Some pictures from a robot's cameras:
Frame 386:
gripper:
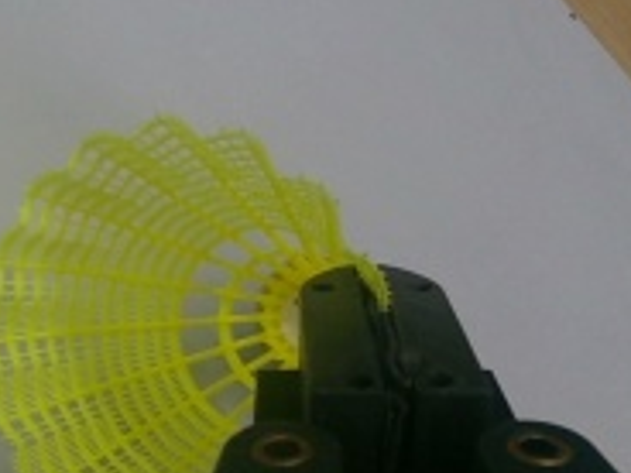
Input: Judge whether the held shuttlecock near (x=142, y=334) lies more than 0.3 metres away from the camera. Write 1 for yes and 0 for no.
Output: 0
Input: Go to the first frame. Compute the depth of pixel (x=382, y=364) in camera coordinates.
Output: It's about 0.087 metres away.
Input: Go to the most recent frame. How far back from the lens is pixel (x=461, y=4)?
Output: Pixel (x=461, y=4) sits about 0.241 metres away.
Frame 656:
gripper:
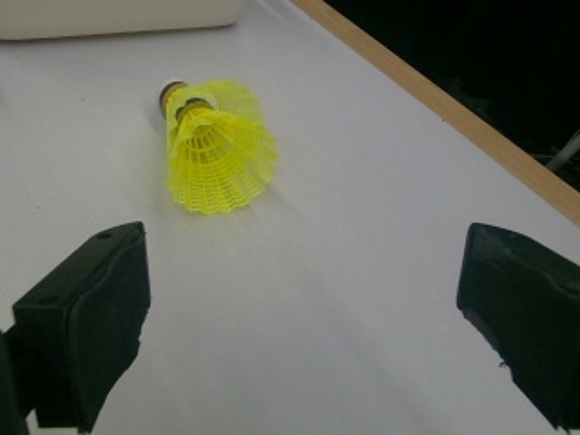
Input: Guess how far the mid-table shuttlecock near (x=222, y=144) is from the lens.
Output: The depth is 0.251 metres.
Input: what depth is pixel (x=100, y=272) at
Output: It's 0.073 metres away.
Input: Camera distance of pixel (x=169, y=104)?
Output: I'd estimate 0.253 metres.
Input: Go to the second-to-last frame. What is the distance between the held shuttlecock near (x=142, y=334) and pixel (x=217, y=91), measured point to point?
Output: Looks like 0.076 metres.
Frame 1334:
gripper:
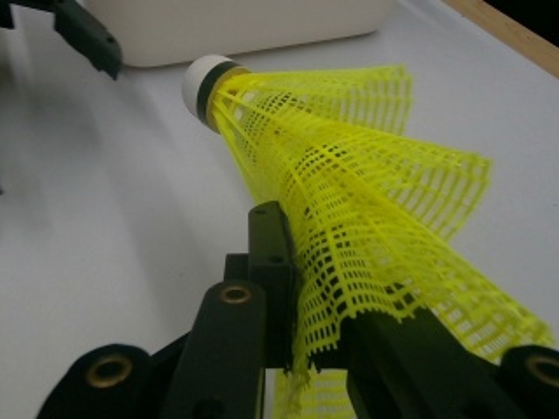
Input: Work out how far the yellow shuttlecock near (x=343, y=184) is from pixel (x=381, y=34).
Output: About 0.304 metres, straight-line.
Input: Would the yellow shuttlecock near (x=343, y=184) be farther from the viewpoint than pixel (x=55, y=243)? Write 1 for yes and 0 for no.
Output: 0
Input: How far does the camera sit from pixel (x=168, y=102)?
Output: Estimated at 0.246 metres.
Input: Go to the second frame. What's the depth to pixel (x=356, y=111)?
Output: About 0.356 metres from the camera.
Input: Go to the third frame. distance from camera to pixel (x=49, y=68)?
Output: About 0.249 metres.
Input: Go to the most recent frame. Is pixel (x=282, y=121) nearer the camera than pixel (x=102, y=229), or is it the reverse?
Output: Closer: pixel (x=282, y=121)
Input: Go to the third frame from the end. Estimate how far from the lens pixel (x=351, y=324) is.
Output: It's roughly 0.096 metres from the lens.
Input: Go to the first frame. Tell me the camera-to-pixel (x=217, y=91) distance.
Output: Its depth is about 0.189 metres.
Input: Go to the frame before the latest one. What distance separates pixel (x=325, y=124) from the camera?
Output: 0.330 metres or so.
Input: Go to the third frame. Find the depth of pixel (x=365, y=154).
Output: Maybe 0.093 metres.
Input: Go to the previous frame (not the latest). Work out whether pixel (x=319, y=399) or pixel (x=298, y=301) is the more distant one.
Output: Pixel (x=298, y=301).
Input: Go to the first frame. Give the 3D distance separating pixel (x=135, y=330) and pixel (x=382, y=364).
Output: Around 0.064 metres, point to point.
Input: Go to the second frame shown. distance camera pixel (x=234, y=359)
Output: 0.184 metres or so.
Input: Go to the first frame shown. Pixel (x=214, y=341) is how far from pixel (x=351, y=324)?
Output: About 0.055 metres.
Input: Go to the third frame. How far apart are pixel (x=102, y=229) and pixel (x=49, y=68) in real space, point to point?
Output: Roughly 0.142 metres in a straight line.
